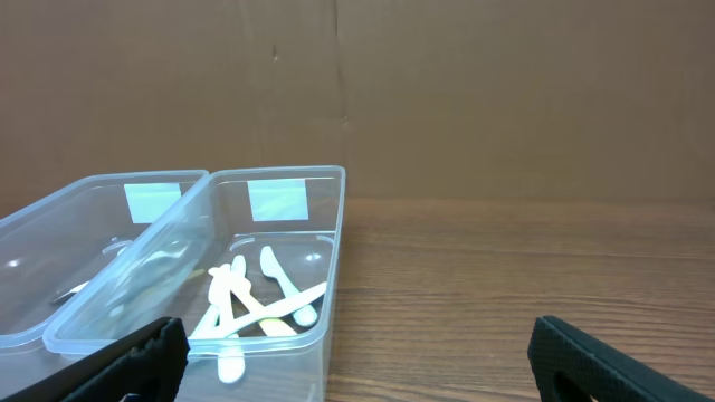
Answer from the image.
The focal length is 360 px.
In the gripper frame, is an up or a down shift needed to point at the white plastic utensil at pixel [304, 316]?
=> Down
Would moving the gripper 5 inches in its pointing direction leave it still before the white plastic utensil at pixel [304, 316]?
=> Yes
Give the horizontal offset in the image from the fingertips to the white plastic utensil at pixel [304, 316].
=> Left by 2.0 inches
